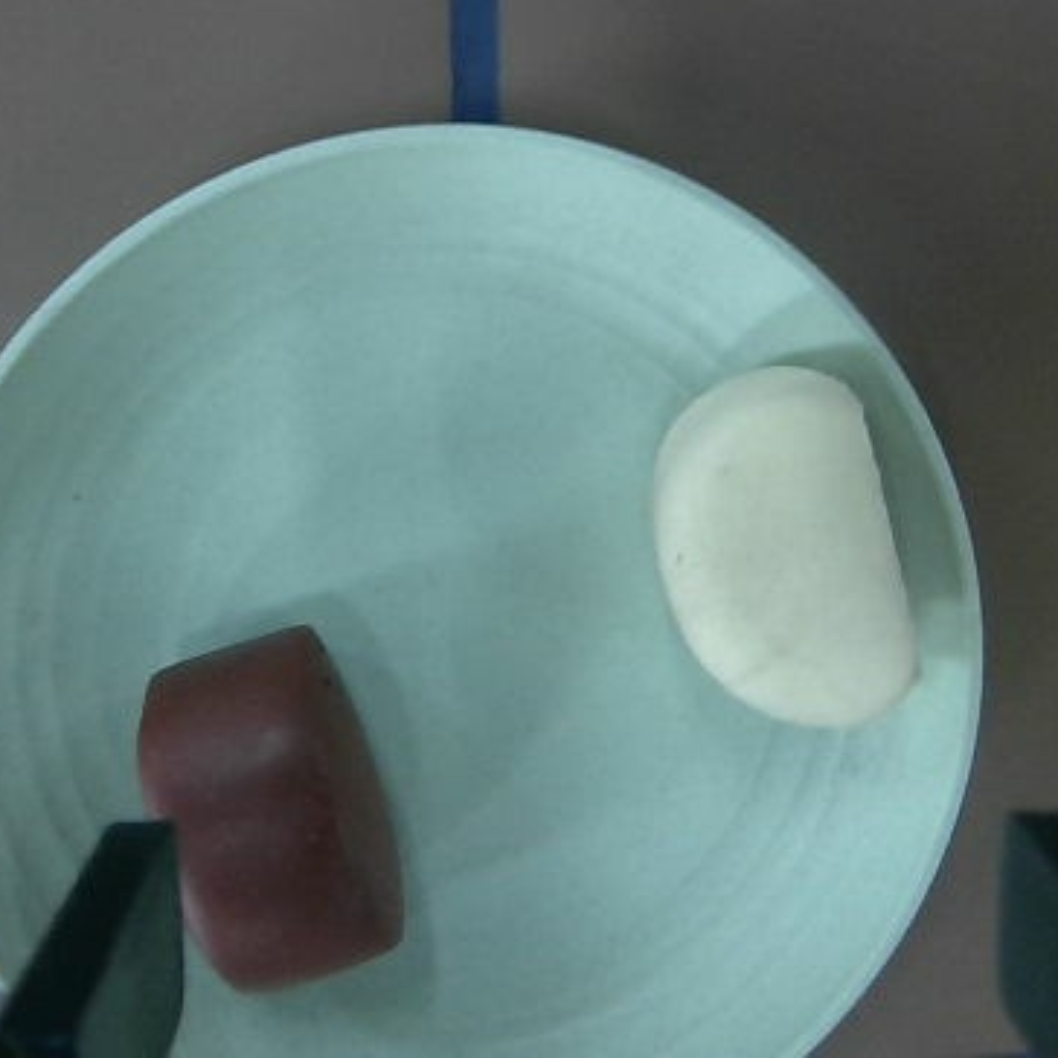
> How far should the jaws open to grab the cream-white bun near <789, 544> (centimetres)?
4.1 centimetres
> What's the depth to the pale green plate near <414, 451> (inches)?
10.5 inches
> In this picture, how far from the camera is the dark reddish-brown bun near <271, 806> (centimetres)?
23.0 centimetres
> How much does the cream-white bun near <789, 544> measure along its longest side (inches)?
2.5 inches
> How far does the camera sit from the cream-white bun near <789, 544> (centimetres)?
23.6 centimetres
